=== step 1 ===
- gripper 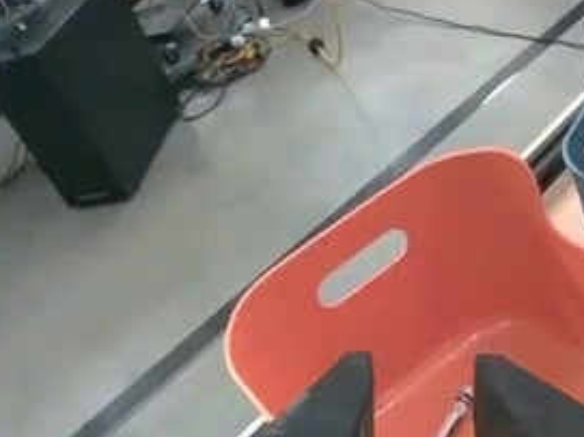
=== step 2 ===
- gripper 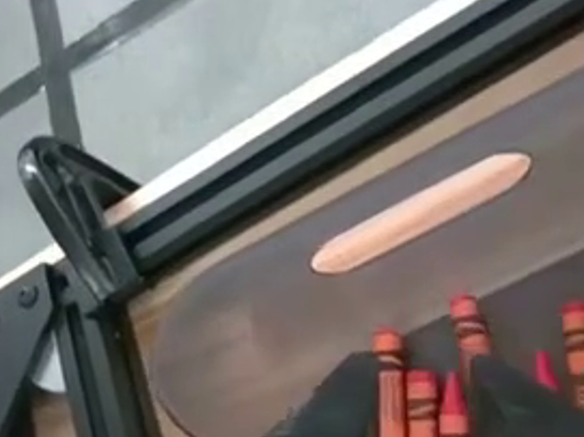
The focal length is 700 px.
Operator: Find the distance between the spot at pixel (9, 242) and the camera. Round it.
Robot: ~1.5m
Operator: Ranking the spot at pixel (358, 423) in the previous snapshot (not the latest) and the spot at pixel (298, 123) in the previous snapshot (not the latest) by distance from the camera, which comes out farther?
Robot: the spot at pixel (298, 123) in the previous snapshot (not the latest)
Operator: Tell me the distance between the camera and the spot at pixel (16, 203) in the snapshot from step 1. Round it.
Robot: ~2.7m
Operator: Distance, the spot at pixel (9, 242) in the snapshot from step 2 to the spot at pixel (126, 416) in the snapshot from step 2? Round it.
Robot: ~1.4m
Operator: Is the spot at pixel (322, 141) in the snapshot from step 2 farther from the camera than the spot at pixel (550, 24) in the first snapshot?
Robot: no
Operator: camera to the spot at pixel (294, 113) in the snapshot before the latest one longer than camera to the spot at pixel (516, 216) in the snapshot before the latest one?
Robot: yes
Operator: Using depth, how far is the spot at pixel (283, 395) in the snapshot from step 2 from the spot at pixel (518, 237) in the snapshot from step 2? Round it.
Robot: ~0.1m
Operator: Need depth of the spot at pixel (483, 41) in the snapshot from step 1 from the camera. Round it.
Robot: ~2.5m
